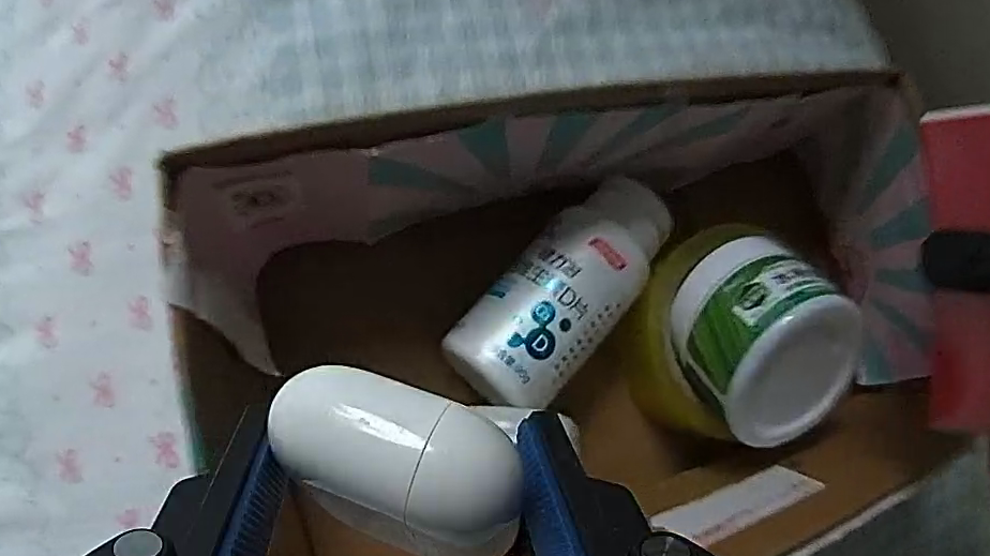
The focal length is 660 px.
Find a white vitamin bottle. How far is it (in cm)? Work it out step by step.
Pixel: (567, 292)
Opposite edges: (523, 254), (610, 331)
Apparent size = sqrt((610 - 523)^2 + (331 - 254)^2) = 116 px
True size ≈ 4.6 cm
Distance = focal length * true size / apparent size = 660 * 4.6 / 116 = 26.2 cm
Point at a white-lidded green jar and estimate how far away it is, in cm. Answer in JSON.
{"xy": [764, 335], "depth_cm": 20.7}
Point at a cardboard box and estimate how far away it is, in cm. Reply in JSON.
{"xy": [299, 254], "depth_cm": 27.9}
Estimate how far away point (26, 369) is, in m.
0.264
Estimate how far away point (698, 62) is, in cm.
32.8
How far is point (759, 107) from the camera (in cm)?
23.1
